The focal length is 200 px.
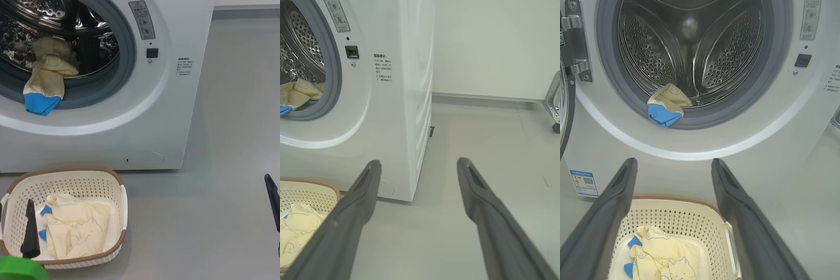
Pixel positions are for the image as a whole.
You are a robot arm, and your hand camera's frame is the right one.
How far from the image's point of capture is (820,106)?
38.5cm

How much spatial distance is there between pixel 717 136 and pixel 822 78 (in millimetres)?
214

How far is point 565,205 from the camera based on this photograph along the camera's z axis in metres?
0.55

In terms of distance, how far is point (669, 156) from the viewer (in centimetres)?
45.7

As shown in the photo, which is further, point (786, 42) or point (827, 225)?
point (827, 225)

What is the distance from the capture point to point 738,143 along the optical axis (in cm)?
44.9

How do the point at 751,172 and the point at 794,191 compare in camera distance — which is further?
the point at 794,191

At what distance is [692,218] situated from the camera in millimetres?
497

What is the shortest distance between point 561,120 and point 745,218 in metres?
0.24

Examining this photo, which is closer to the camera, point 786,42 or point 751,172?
point 786,42

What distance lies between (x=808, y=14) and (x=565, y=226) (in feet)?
2.35

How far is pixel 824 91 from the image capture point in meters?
0.37

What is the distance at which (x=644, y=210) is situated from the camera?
1.559 feet

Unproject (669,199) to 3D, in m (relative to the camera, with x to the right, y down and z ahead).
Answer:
(-0.074, 0.145, 0.471)

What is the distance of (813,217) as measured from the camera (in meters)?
0.67

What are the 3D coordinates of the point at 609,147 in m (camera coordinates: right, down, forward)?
(-0.212, 0.019, 0.432)

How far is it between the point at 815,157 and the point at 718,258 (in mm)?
711
